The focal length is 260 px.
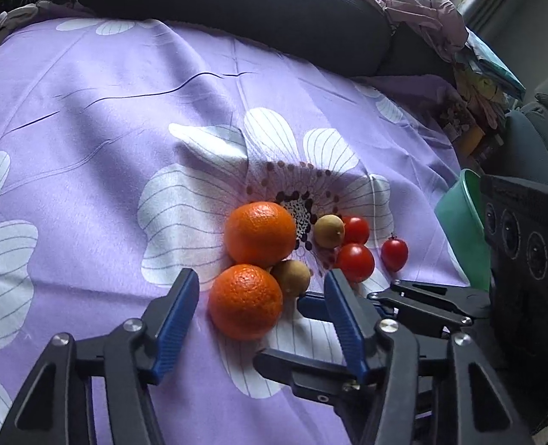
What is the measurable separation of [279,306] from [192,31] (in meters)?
0.425

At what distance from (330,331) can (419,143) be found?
404 mm

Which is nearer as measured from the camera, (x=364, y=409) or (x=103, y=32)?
(x=364, y=409)

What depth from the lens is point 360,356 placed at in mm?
72

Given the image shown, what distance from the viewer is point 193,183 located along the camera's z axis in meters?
0.167

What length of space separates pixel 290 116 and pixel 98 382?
28.3 centimetres

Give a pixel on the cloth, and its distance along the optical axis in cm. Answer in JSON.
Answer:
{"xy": [72, 185], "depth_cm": 13.9}

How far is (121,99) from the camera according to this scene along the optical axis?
0.189 meters

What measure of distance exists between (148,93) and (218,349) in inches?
9.30

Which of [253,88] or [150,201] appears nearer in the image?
[150,201]

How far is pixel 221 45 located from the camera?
0.334m

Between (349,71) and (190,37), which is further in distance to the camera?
(349,71)

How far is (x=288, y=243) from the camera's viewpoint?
0.160 metres

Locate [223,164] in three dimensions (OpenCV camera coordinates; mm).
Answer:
(-35, -40, 178)

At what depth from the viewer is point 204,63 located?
0.851 feet

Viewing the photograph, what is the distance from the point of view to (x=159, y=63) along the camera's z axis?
0.816 ft

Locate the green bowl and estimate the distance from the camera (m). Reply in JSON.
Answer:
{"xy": [462, 232], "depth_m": 0.236}

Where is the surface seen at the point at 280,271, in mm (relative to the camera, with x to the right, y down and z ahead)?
(4, 31, 164)

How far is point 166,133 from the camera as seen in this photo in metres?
0.168
